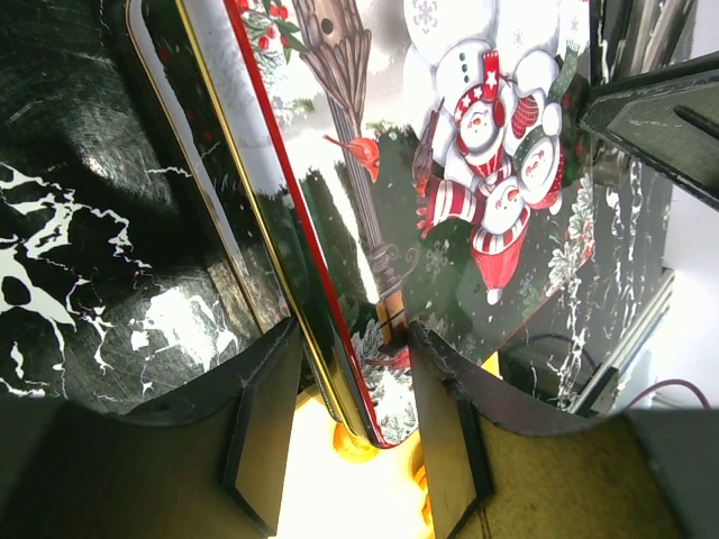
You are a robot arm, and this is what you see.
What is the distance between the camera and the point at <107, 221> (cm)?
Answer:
~14.4 cm
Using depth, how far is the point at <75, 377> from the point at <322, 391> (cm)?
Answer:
~8.5 cm
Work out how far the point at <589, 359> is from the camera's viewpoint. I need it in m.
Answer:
~0.510 m
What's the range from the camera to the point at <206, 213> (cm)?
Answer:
~16.5 cm
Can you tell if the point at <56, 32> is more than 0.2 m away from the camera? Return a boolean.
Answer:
False
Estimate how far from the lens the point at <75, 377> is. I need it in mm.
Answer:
~149 mm
